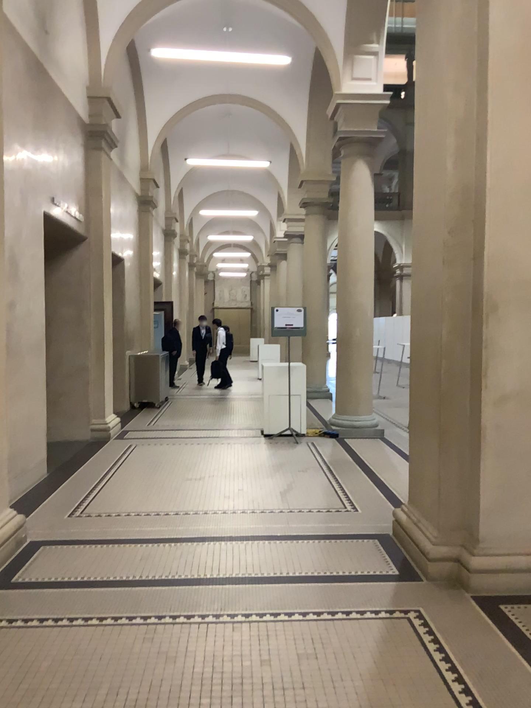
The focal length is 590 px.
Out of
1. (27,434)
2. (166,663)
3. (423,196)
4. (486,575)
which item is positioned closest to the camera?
(166,663)

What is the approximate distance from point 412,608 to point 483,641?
0.42 meters

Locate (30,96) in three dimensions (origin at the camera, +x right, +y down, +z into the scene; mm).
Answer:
(-1747, -1862, 4387)

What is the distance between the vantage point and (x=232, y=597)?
132 inches

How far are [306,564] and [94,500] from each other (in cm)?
207

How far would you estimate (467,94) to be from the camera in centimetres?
353

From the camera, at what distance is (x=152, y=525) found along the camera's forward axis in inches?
176

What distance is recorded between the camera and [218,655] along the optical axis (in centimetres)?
277

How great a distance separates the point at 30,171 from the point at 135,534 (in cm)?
278

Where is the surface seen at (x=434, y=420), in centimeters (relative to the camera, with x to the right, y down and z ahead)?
(108, 47, 373)

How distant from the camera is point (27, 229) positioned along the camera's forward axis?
4.31 meters

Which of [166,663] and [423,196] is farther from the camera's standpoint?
[423,196]

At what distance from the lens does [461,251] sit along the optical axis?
3.57m

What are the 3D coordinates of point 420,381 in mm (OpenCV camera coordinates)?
(995, 226, 3748)

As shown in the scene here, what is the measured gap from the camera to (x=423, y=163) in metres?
3.67

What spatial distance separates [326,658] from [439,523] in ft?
4.27

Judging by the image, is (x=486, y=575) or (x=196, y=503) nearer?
(x=486, y=575)

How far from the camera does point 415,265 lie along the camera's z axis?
379 centimetres

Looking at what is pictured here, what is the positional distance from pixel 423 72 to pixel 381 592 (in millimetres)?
3193

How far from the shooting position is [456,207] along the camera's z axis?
3.62m

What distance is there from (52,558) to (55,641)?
105 centimetres

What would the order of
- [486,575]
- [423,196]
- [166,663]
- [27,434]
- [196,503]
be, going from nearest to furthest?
[166,663], [486,575], [423,196], [27,434], [196,503]
